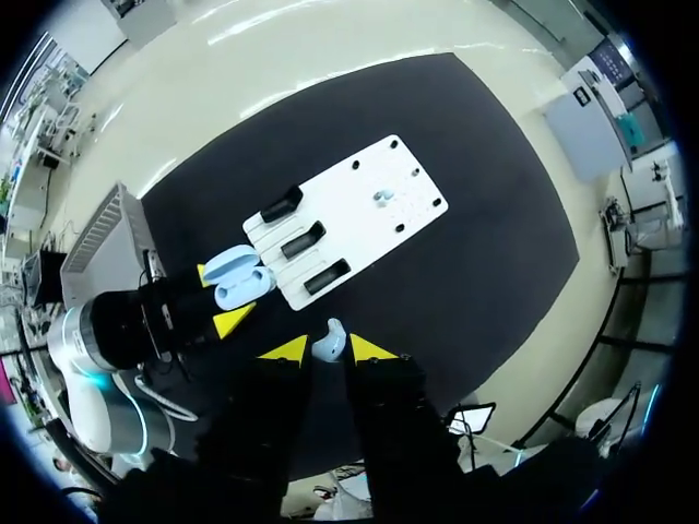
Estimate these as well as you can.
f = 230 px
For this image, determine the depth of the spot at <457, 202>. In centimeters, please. The camera is 35.5 centimeters from the spot at <457, 202>.
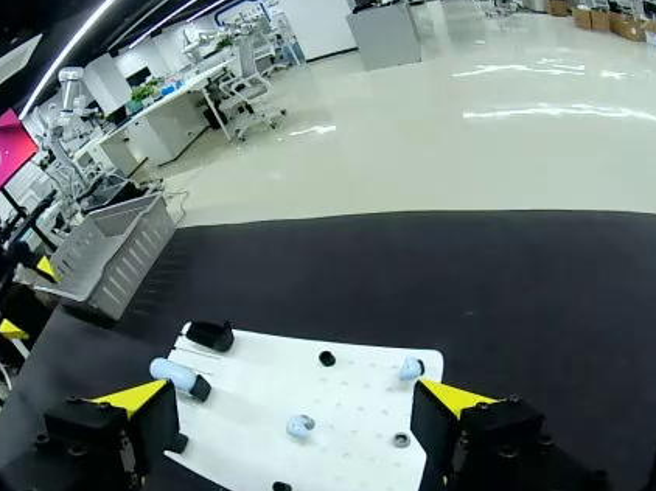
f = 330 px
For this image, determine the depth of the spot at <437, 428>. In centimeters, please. The camera is 8.1 centimeters from the spot at <437, 428>.
